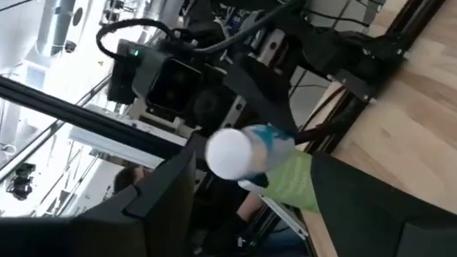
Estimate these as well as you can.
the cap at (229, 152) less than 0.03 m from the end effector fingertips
Yes.

